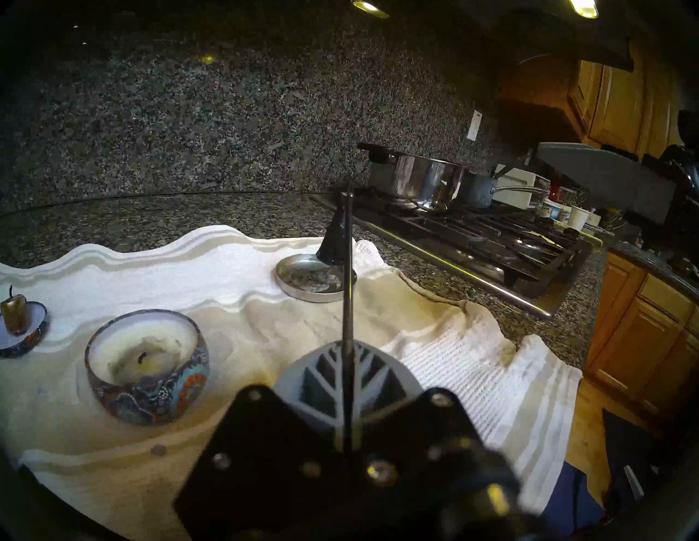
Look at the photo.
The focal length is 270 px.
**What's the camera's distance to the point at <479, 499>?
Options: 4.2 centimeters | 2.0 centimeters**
4.2 centimeters

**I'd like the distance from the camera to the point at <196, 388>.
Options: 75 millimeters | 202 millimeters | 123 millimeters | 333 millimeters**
123 millimeters

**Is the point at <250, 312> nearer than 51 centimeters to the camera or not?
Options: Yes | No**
Yes

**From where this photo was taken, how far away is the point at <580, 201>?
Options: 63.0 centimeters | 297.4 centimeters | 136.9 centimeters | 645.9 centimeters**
136.9 centimeters

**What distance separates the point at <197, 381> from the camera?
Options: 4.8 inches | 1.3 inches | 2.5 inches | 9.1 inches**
4.8 inches

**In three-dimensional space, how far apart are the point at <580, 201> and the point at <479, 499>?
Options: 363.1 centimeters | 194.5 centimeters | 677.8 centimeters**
194.5 centimeters

